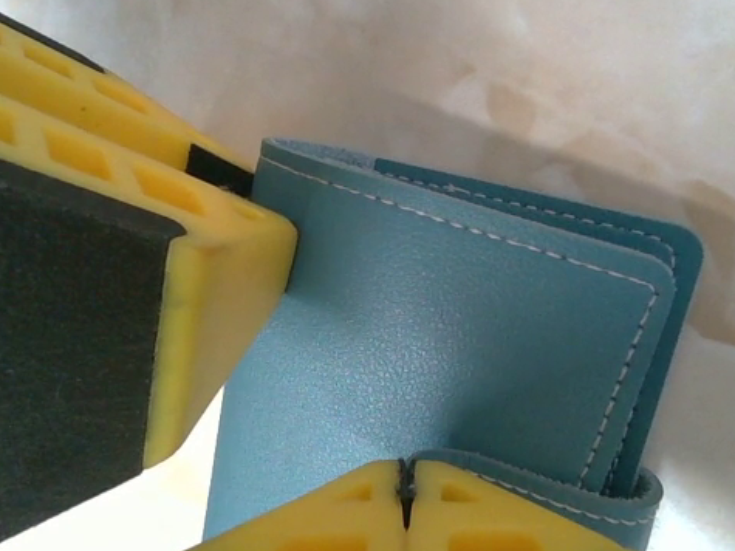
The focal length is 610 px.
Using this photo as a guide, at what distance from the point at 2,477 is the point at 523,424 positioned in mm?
68

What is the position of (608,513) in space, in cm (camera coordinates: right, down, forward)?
(3.6, 3.5, 8.8)

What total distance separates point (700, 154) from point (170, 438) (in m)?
0.088

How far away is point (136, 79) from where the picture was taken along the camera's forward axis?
0.142 meters

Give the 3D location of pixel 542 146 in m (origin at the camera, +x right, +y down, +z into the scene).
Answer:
(0.030, -0.022, 0.101)

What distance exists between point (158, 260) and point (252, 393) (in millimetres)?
55

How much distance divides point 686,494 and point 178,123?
111mm

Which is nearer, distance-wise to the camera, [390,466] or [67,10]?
[390,466]

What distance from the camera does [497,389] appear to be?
0.093m

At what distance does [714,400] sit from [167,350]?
0.083 meters

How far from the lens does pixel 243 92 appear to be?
0.128 meters

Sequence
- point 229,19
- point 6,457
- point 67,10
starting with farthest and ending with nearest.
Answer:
point 67,10
point 229,19
point 6,457

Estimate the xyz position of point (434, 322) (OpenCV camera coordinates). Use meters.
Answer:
(0.011, 0.007, 0.096)

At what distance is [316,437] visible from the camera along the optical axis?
0.361ft

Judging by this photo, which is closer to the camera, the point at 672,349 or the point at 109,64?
the point at 672,349

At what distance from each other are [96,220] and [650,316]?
7.1 cm

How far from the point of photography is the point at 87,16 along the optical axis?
14.6 centimetres

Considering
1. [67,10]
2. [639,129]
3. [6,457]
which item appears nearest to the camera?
[6,457]

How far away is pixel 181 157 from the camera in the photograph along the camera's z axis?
0.108 m

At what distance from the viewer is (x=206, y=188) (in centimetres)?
9.1

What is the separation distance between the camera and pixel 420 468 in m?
0.086

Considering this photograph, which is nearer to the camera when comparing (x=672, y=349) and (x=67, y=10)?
(x=672, y=349)

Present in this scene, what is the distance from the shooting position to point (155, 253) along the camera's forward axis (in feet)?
0.220
